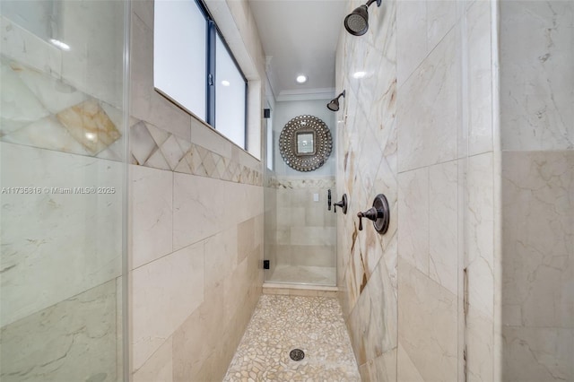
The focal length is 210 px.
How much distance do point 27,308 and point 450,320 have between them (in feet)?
2.82

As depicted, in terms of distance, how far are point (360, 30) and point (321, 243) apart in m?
2.24

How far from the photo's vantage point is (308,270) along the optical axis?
2.60 metres

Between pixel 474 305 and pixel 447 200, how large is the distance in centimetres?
22

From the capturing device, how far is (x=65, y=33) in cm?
44

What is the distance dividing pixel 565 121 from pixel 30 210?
93cm

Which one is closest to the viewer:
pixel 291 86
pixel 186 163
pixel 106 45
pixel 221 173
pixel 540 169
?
pixel 540 169

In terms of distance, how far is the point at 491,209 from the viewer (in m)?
0.38

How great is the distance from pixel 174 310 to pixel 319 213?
2.15 m

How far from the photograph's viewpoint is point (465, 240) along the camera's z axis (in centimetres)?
44

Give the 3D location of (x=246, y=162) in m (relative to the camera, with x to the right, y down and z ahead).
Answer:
(-0.31, -0.22, 1.62)

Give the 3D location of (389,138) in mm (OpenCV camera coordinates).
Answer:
(400, -204, 826)

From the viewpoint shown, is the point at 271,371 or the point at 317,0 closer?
the point at 271,371

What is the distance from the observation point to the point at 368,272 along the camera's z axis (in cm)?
108

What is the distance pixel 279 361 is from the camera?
52.4 inches

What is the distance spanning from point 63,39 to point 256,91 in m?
1.80

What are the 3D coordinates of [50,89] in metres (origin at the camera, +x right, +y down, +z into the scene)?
(-0.47, -0.20, 0.42)

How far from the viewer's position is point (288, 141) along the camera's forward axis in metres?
2.82

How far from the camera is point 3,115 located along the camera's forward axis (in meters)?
0.35

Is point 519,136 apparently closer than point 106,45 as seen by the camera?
Yes

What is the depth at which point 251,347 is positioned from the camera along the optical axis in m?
1.45

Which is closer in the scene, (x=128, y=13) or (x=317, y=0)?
(x=128, y=13)

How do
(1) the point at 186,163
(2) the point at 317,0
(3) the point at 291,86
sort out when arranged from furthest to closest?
(3) the point at 291,86
(2) the point at 317,0
(1) the point at 186,163
